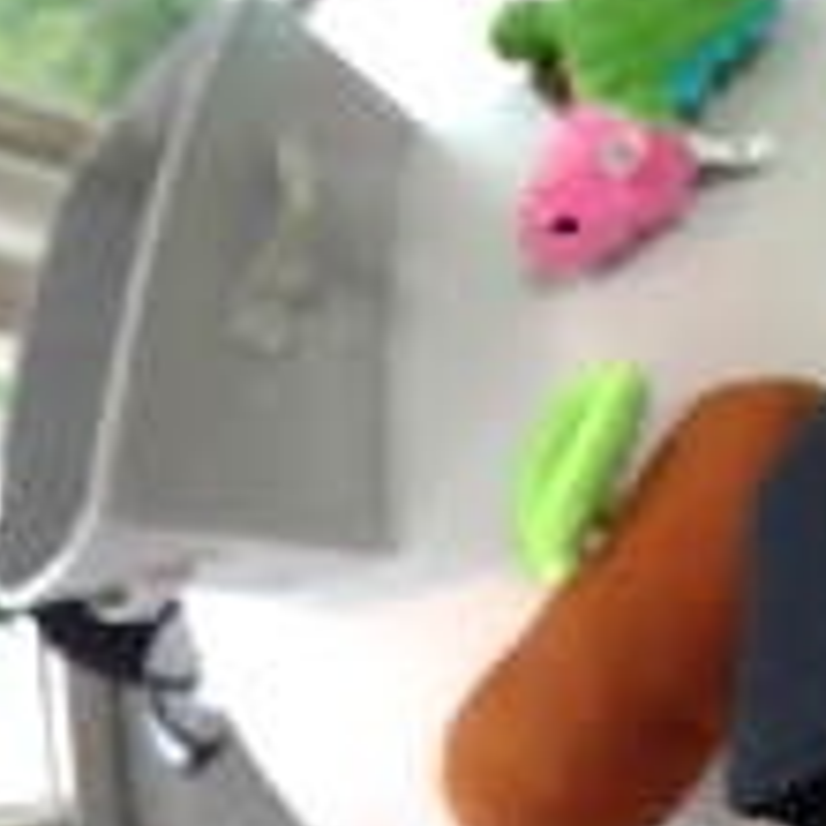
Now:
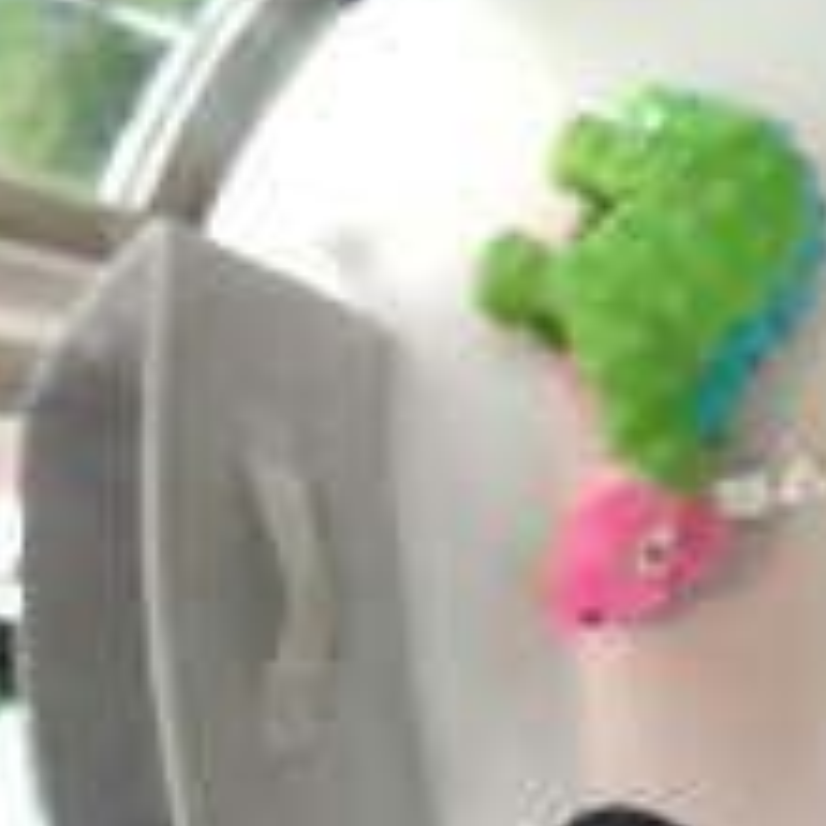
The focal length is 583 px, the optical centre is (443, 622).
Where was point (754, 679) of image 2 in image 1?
[736, 298]
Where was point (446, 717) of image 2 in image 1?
[423, 407]
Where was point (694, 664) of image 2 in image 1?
[675, 295]
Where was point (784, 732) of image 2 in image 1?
[772, 342]
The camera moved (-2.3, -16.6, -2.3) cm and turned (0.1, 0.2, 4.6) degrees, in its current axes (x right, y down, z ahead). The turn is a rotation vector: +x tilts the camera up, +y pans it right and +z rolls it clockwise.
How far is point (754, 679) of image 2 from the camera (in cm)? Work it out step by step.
Same point in image 1: (736, 298)
Lens distortion: too large to triangulate
Estimated depth ≈ 22.7 cm
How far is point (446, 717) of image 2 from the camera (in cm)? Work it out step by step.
Same point in image 1: (423, 407)
Lens distortion: small
With the camera's turn undone = (423, 407) rotated by (-0.1, -0.2, -4.6) degrees = (404, 410)
Parallax in y = 410 - 717 = -307 px
Pixels from centre = 410 - 622 = -212 px
Depth = (focal length × move down - pixels from centre × move ahead) / parallax = (583 × (-16.6) - (-212) × (-2.3)) / (-307) = (-9677.8 - 487.6) / (-307) = -10165.4 / (-307) = 33.1 cm
